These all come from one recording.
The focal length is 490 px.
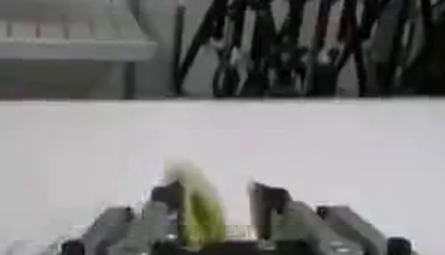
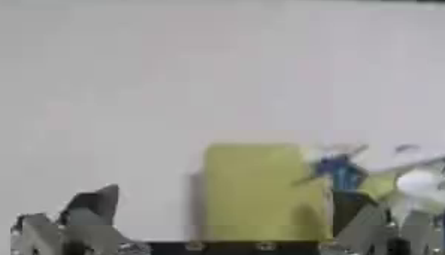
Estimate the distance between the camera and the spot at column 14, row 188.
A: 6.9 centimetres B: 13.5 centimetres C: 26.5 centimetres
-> C
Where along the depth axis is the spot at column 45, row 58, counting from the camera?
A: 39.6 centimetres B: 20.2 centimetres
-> A
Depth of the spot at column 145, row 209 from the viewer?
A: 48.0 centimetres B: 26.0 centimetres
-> B
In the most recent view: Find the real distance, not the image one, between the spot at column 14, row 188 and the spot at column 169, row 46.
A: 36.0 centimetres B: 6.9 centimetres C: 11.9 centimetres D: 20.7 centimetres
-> D
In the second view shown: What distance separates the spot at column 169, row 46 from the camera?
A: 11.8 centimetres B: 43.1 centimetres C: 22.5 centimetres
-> B
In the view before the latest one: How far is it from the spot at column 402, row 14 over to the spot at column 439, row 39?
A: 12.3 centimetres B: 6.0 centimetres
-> A
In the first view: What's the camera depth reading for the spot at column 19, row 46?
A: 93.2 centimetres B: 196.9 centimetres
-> A
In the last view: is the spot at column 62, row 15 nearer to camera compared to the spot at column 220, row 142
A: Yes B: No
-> B
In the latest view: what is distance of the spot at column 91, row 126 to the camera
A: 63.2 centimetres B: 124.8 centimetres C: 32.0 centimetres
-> C
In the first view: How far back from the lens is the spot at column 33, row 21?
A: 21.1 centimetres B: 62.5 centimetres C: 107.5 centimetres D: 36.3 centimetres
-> C
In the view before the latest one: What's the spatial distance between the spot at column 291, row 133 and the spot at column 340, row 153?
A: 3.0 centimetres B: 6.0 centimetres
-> B
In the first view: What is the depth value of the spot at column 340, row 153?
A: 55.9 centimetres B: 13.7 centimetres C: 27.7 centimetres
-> A
